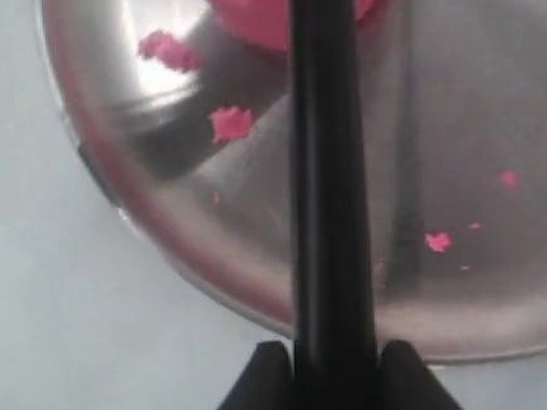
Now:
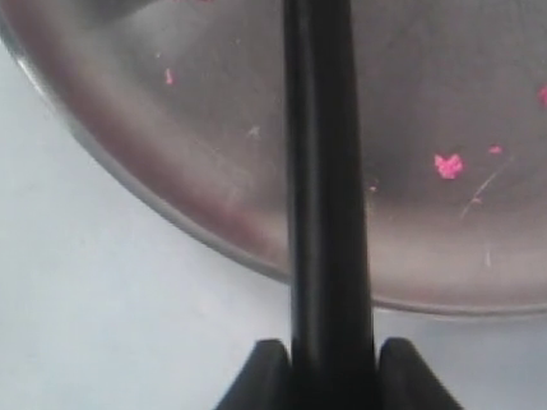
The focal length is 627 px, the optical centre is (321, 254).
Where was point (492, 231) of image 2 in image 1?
[480, 291]
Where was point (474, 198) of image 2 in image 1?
[462, 266]
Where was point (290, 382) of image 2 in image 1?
on the gripper
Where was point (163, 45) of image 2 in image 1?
[213, 177]
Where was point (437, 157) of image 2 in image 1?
[428, 235]
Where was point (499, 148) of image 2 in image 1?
[477, 224]
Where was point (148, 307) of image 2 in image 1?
[213, 379]
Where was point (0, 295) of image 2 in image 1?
[102, 379]
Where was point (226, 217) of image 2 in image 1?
[267, 300]
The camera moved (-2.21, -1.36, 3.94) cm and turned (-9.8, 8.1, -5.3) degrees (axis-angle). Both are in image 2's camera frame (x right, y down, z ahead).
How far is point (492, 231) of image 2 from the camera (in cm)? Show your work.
Match in image 1: (480, 291)
Lens distortion: small
Without the rotation = (480, 291) rotated by (9.8, -8.1, 5.3) degrees = (390, 194)
Shift in x = 390 - 492 = -102 px
Pixels from centre = 390 - 321 = 69 px
Depth = (focal length × move right - pixels from centre × move ahead) / shift = (627 × (-2.21) - 69 × 3.94) / (-102) = (-1385.67 - 271.86) / (-102) = -1657.53 / (-102) = 16.3 cm
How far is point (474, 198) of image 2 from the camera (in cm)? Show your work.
Match in image 1: (462, 266)
Lens distortion: small
Without the rotation = (462, 266) rotated by (9.8, -8.1, 5.3) degrees = (375, 168)
Shift in x = 375 - 474 = -99 px
Pixels from centre = 375 - 321 = 54 px
Depth = (focal length × move right - pixels from centre × move ahead) / shift = (627 × (-2.21) - 54 × 3.94) / (-99) = (-1385.67 - 212.76) / (-99) = -1598.43 / (-99) = 16.1 cm
